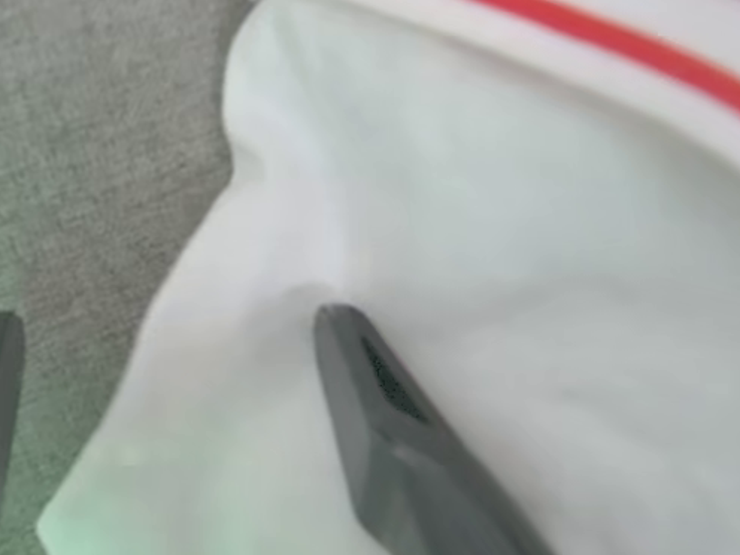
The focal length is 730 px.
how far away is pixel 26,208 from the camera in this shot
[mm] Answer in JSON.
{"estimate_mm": 109}

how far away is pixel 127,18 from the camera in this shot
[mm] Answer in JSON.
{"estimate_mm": 112}

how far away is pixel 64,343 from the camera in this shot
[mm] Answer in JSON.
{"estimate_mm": 113}

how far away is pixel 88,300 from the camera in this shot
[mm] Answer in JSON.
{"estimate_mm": 115}

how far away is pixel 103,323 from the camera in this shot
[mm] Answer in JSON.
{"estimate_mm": 115}

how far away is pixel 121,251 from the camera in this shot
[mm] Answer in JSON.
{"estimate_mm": 116}

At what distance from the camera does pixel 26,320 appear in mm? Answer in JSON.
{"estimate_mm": 110}

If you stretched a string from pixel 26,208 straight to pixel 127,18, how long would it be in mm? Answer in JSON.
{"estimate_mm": 36}

